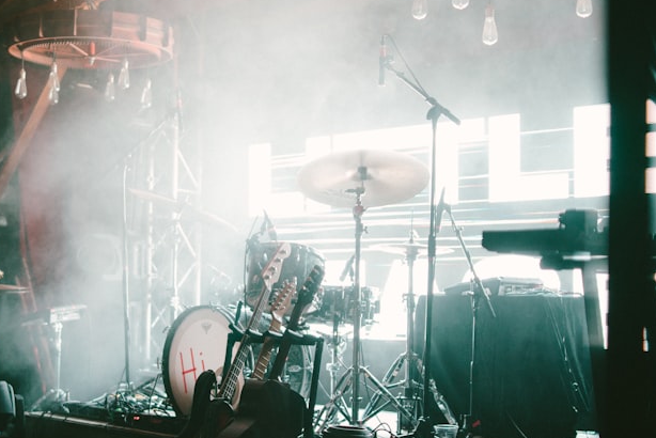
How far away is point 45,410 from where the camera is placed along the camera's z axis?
19.2 ft

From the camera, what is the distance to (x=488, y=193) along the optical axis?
8253mm

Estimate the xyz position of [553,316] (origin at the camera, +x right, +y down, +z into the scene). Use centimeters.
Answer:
(134, 59, 505)

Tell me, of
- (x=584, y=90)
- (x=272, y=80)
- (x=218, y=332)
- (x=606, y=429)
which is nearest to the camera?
(x=606, y=429)

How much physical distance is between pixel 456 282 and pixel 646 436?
7.61 meters

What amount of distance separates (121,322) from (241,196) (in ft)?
7.02

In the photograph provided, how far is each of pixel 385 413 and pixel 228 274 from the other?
234 centimetres

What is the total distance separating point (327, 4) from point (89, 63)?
10.0ft

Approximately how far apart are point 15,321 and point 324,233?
349 centimetres

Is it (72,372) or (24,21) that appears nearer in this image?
(24,21)

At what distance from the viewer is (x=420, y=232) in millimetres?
7761

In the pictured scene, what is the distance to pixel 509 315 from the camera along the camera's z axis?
5.10 m

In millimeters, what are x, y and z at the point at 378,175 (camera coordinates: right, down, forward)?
(323, -278, 5380)

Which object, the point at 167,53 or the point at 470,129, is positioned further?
the point at 470,129

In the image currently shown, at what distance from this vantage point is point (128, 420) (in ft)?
16.8

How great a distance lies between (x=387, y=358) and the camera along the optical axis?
8.59m

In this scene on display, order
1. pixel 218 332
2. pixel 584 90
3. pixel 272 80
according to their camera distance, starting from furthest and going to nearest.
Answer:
pixel 272 80 → pixel 584 90 → pixel 218 332

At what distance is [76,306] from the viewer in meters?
7.39

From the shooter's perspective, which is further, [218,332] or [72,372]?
[72,372]

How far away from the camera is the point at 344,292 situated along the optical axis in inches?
241

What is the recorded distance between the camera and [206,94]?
914cm

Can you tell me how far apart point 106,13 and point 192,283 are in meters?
3.90

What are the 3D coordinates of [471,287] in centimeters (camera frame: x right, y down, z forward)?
(91, 44, 535)
